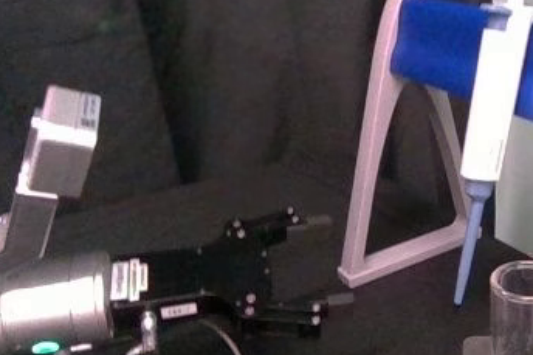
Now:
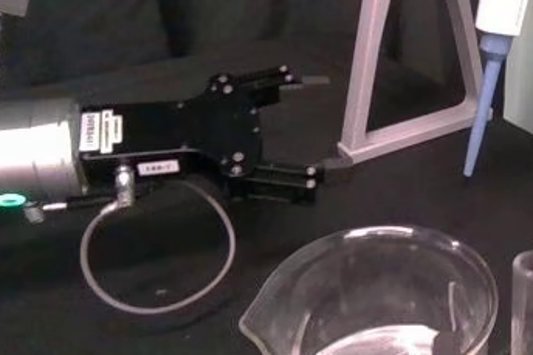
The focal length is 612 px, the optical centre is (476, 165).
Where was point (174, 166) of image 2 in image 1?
[192, 309]
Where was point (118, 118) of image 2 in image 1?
[144, 267]
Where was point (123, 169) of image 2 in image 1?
[147, 314]
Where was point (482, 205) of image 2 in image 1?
[474, 324]
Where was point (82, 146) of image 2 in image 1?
[113, 295]
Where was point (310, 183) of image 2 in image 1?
[315, 320]
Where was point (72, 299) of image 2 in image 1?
out of view
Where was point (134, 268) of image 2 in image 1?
out of view
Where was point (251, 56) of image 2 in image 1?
[256, 180]
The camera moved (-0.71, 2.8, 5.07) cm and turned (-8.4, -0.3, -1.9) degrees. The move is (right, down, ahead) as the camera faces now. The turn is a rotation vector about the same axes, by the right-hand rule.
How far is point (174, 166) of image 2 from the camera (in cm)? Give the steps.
In image 1: (192, 309)
Lens distortion: small
Corrected for the turn = (192, 309) rotated by (8.4, 0.3, 1.9) degrees = (199, 207)
Disparity in y = 207 − 166 = 41 px
Pixels from centre = 207 − 165 = 42 px
Depth = (focal length × move down − pixels from centre × move ahead) ÷ disparity = (612 × 2.8 − 42 × 5.07) ÷ 41 = (1713.6 − 212.94) ÷ 41 = 1500.66 ÷ 41 = 36.6 cm
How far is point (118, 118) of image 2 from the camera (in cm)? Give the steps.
In image 1: (144, 267)
Lens distortion: small
Corrected for the turn = (144, 267) rotated by (8.4, 0.3, 1.9) degrees = (150, 165)
Disparity in y = 165 − 118 = 47 px
Pixels from centre = 165 − 165 = 0 px
Depth = (focal length × move down − pixels from centre × move ahead) ÷ disparity = (612 × 2.8 − 0 × 5.07) ÷ 47 = (1713.6 − 0) ÷ 47 = 1713.6 ÷ 47 = 36.5 cm
